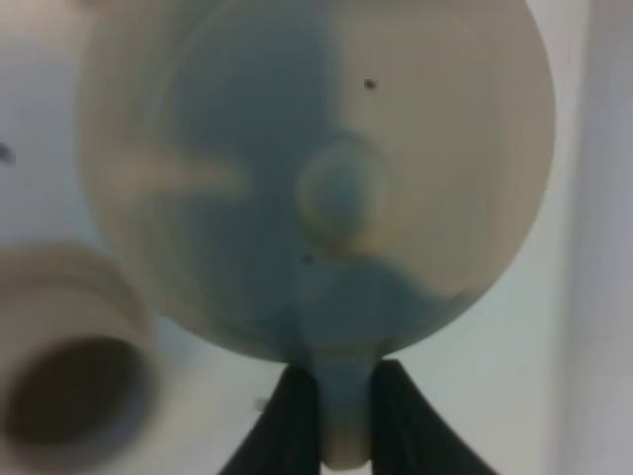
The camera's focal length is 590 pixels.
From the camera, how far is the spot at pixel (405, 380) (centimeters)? About 11 cm
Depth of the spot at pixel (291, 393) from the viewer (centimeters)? About 10 cm
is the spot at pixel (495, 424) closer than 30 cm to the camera Nope
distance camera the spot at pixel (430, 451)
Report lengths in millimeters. About 83 mm
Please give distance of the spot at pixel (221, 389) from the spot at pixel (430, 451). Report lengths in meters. About 0.18 m
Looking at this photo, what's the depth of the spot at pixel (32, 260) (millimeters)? About 207 mm
